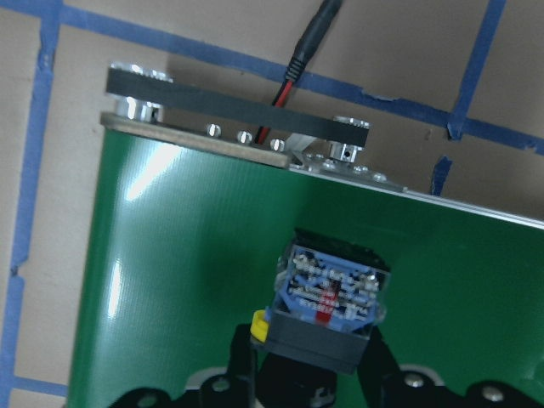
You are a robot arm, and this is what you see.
> Find the distance between the point at 291,284 and the camera.
[1] 13.7 centimetres
[2] 26.3 centimetres
1
> Tell me how far into the scene the point at 313,229 sits, measured from the camera.
[1] 17.6 centimetres
[2] 8.5 centimetres
[3] 4.1 centimetres
[4] 36.7 centimetres
1
> Which is farther away in this picture, the point at 193,18 or the point at 337,365?
[1] the point at 193,18
[2] the point at 337,365
1
> Which one is farther, camera-wise: the point at 135,38 or the point at 380,250?
[1] the point at 380,250
[2] the point at 135,38
2
> Say the depth of the point at 18,25.
[1] 45.7 centimetres
[2] 9.8 centimetres
[3] 4.5 centimetres
[4] 21.1 centimetres
4
> Report the point-to-point distance between the point at 291,284 and the point at 18,25.
[1] 3.4 centimetres
[2] 11.3 centimetres
[3] 6.2 centimetres
[4] 20.5 centimetres
4
